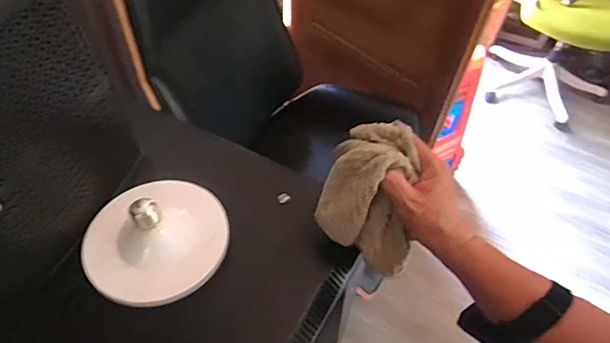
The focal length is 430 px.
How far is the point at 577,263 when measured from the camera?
5.509ft

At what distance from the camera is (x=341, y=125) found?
128.0 cm

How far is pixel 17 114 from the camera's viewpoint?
0.45 metres

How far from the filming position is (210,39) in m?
1.04

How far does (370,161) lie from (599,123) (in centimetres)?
243.4

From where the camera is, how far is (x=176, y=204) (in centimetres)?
47.0

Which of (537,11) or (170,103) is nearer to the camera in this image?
(170,103)

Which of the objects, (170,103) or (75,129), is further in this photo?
(170,103)

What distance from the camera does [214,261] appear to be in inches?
17.20

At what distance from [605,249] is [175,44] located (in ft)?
5.84

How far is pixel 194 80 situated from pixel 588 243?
1642mm

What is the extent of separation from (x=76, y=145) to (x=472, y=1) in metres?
0.92

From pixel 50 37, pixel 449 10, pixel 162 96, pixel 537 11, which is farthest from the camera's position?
pixel 537 11

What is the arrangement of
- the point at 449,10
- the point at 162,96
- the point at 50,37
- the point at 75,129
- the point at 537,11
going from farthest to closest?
the point at 537,11 > the point at 449,10 > the point at 162,96 > the point at 75,129 > the point at 50,37

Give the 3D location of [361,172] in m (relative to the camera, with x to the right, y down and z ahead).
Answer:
(0.053, 0.001, 0.399)

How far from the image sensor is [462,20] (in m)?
1.08

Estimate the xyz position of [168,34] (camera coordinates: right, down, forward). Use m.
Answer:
(-0.313, -0.311, 0.998)

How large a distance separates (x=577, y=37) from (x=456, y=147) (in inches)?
36.48

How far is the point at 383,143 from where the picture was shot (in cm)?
40.8

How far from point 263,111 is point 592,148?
1858mm

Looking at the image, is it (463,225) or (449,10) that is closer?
(463,225)

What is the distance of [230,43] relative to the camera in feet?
3.48

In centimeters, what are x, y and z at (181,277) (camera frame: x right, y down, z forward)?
(-12.3, 10.6, 42.3)
